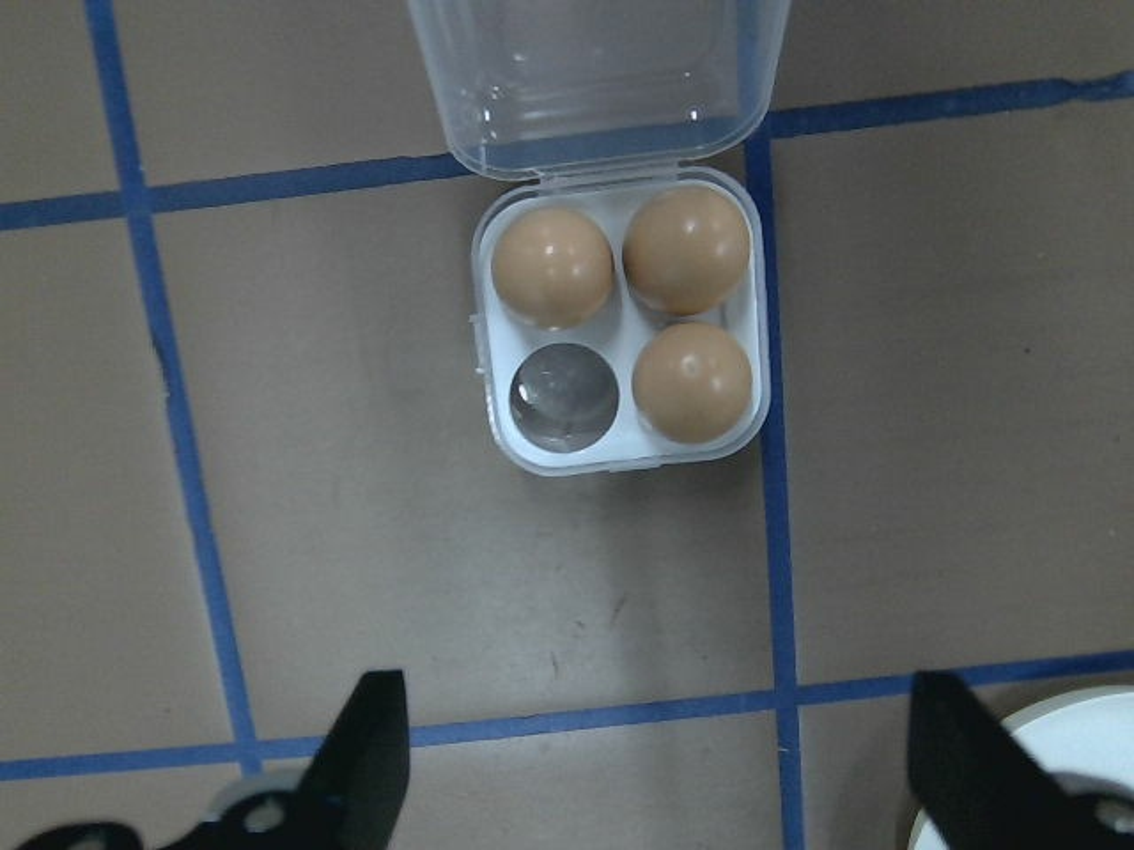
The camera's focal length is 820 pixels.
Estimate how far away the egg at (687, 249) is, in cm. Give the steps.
Actual span ~ 4.1 cm
Opposite edges: (624, 266), (747, 235)
Span in the image = sqrt((747 - 624)**2 + (266 - 235)**2) = 127 px
Depth = focal length * actual span / span in the image = 820 * 4.1 / 127 = 26.5 cm
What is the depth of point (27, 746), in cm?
36.3
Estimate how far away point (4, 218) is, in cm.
31.6
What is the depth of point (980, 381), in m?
0.330
